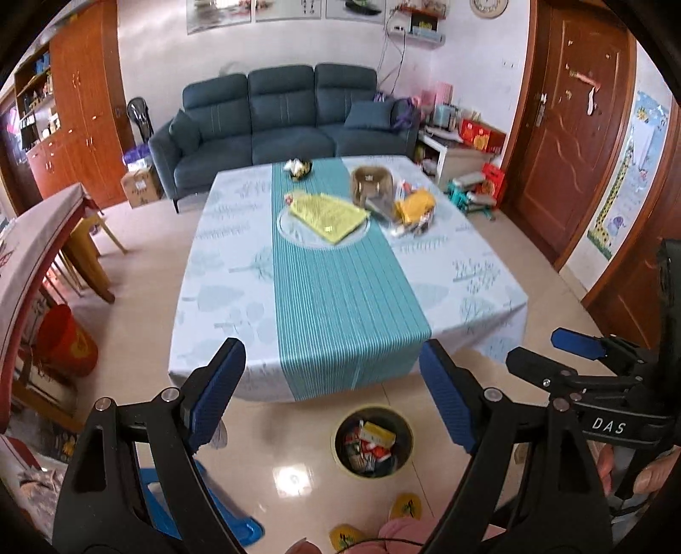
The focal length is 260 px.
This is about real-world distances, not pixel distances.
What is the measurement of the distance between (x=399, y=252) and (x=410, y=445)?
2.158 feet

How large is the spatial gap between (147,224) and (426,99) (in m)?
3.404

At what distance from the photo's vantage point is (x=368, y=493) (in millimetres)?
752

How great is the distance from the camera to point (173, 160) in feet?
5.956

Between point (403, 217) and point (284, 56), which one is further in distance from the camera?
point (284, 56)

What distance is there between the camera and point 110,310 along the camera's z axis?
1.342 meters

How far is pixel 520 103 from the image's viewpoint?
1604 millimetres

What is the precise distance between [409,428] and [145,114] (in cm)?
364.4

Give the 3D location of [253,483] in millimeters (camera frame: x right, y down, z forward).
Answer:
(-338, 881, 774)

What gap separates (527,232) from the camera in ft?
6.743

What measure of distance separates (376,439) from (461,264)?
727 millimetres

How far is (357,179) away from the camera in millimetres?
701

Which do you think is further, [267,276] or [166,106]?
[166,106]

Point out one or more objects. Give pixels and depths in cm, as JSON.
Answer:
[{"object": "counter", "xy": [230, 273], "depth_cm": 54.3}, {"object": "trash bin", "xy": [373, 442], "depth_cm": 83.7}]

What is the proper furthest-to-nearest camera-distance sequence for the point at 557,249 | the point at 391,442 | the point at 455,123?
the point at 455,123 > the point at 557,249 > the point at 391,442

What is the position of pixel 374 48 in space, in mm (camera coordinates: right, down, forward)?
(466, -2592, 2228)

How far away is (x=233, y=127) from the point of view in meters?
2.259

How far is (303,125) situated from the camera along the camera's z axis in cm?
241.6
